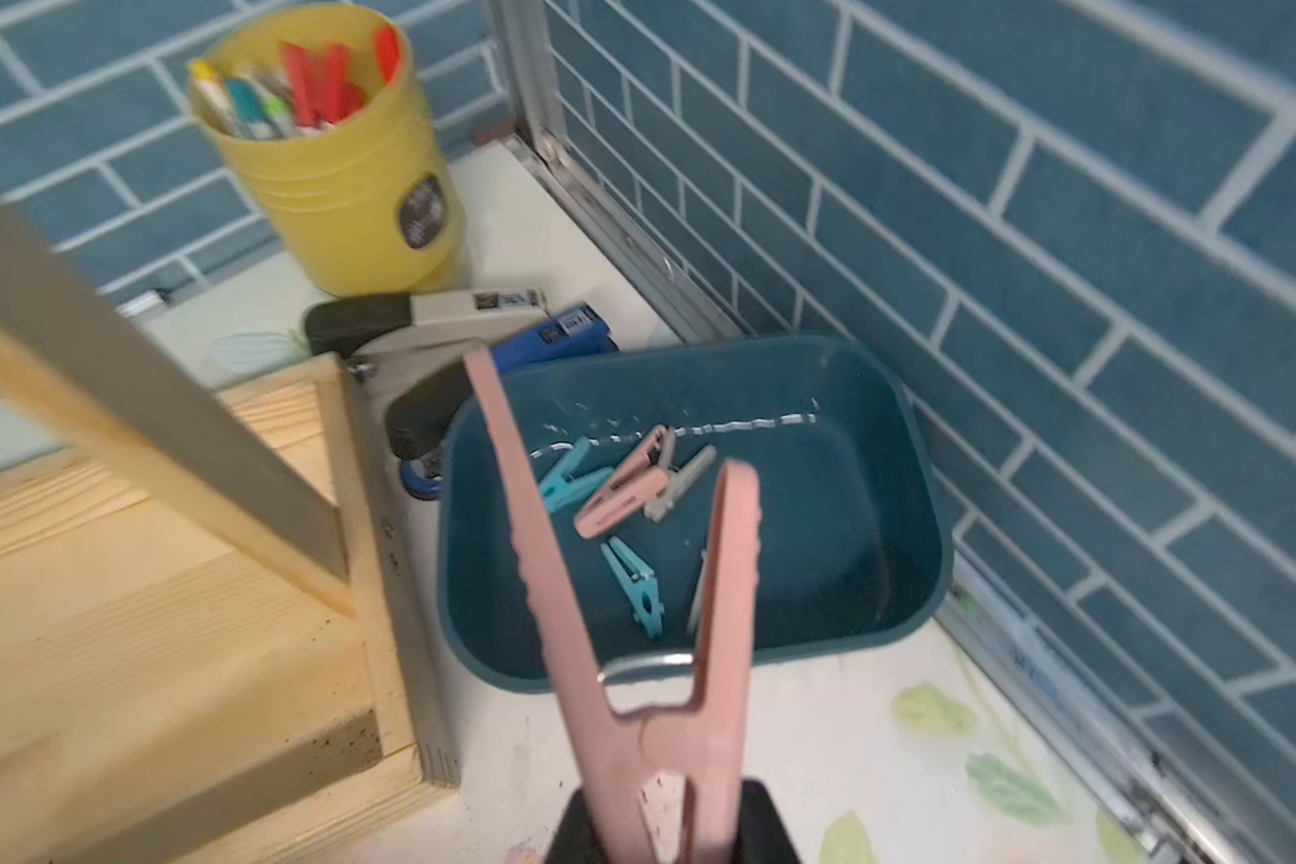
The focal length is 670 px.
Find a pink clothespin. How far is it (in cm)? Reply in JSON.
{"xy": [641, 474], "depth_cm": 39.6}
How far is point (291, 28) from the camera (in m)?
0.390
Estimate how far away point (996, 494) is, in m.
0.356
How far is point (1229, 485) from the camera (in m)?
0.243
